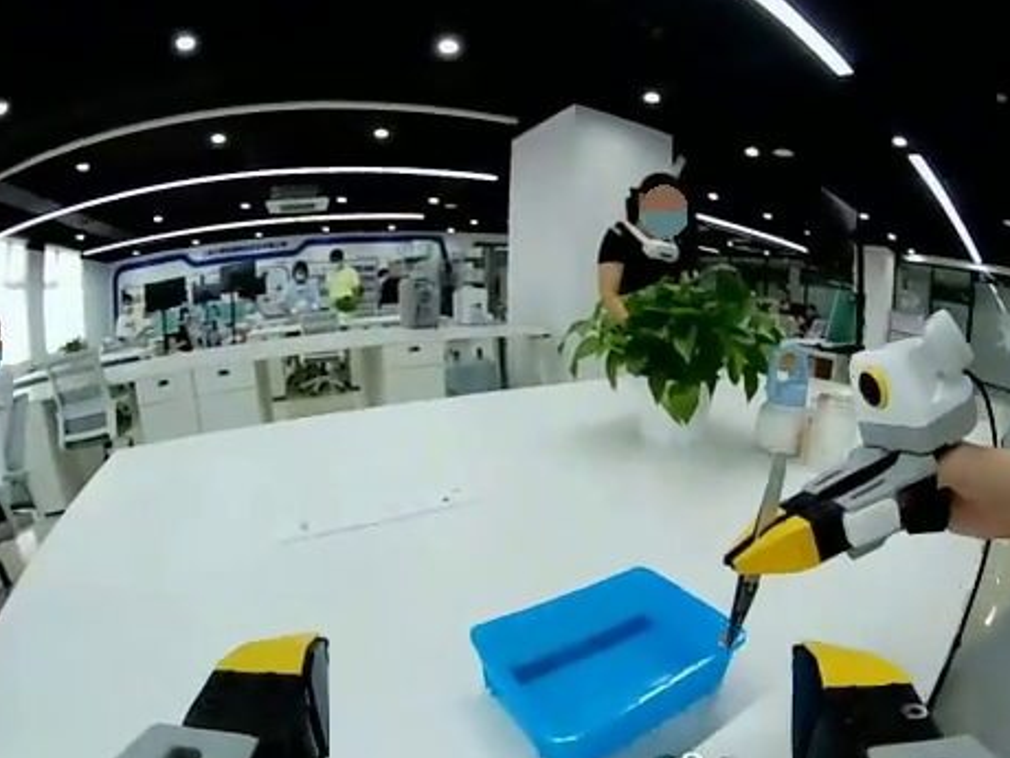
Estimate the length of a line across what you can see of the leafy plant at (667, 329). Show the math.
Real size: about 22.5 cm
Edges: (651, 287), (697, 408)
Apparent size = sqrt((697 - 651)^2 + (408 - 287)^2) = 129 px
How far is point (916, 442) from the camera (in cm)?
20.9
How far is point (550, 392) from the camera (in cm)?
125.4
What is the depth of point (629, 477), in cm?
70.4
